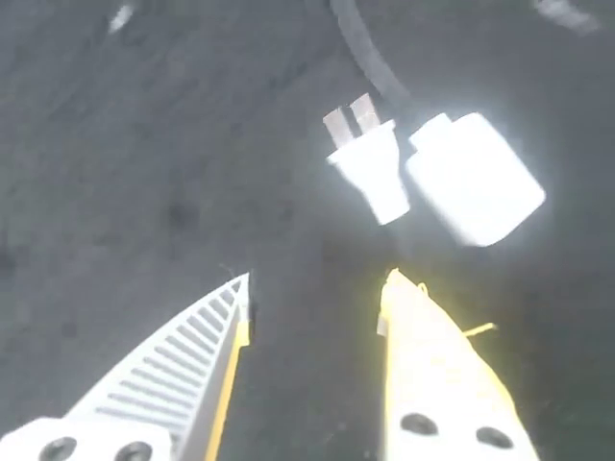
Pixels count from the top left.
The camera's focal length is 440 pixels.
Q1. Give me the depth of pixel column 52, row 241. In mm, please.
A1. 181

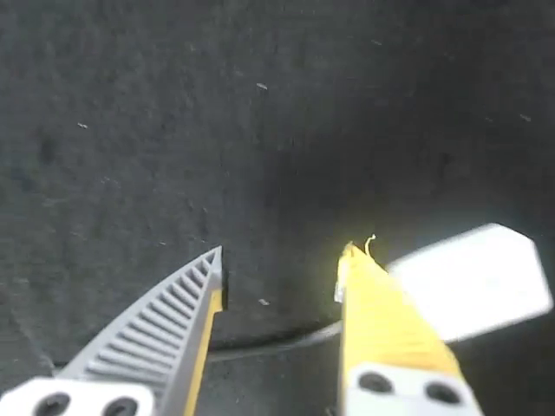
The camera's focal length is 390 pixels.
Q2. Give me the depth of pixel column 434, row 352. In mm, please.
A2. 81

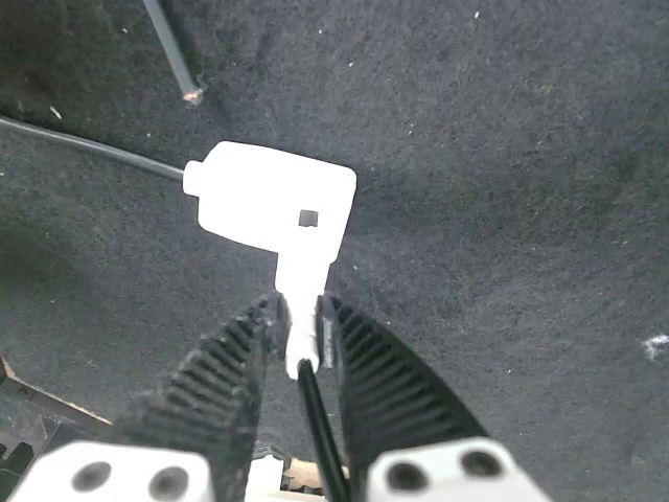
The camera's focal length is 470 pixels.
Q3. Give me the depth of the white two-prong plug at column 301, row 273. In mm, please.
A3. 145

